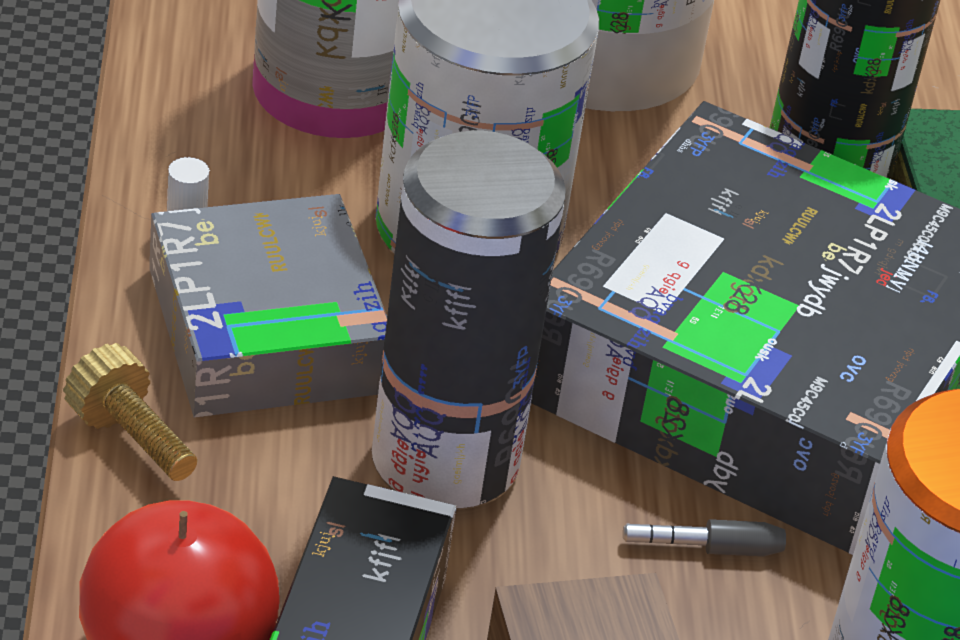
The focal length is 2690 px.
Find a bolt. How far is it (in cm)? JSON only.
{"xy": [118, 399], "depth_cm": 94.2}
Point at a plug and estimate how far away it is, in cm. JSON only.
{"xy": [715, 536], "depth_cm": 93.5}
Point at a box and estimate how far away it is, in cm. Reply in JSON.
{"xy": [756, 320], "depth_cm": 96.6}
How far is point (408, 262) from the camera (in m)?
0.879
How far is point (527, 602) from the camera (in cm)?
86.2
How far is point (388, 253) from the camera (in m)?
1.044
